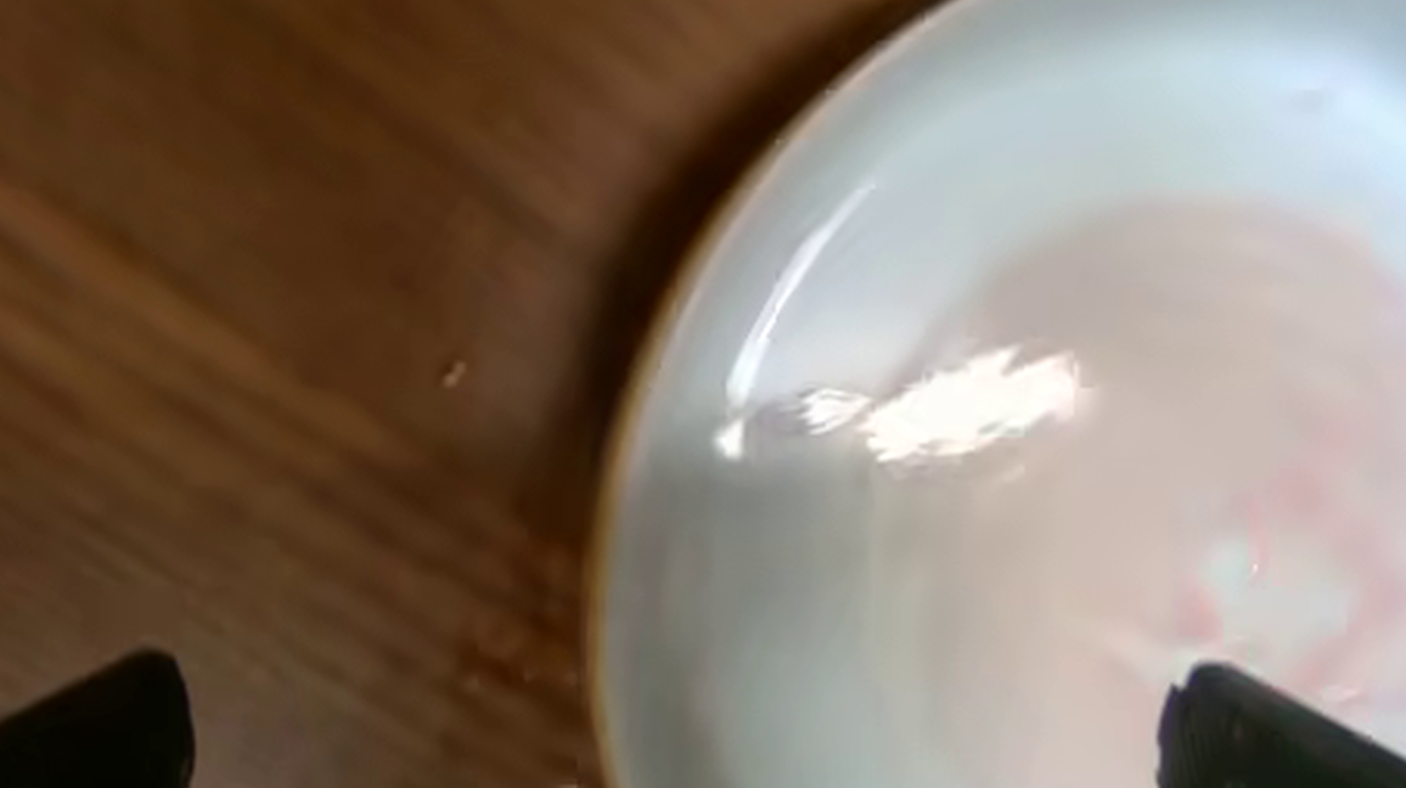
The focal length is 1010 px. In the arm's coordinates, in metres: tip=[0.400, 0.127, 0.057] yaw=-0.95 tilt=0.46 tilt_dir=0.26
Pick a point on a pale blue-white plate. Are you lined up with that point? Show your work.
Pale blue-white plate: at (1143, 414)
Where the gripper would land: (616, 583)
Error right in the picture ≈ 0.089 m
Error up in the picture ≈ 0.023 m
Picture right, in the arm's axes = (cos(yaw), sin(yaw)) = (cos(-0.95), sin(-0.95)) = (0.582, -0.813)
Picture up, in the arm's axes = (-sin(yaw), cos(yaw)) = (0.813, 0.582)
Move = error right · picture right + error up · picture up = 0.089 · (0.582, -0.813) + 0.023 · (0.813, 0.582) = (0.070, -0.059) m
Target = tip + move = (0.400, 0.127) + (0.070, -0.059) = (0.470, 0.068) m
Distance to move = √(0.070² + (-0.059)²) = 0.092 m
Lined up (within 0.02 m)? 0.092 ≥ 0.02, so no
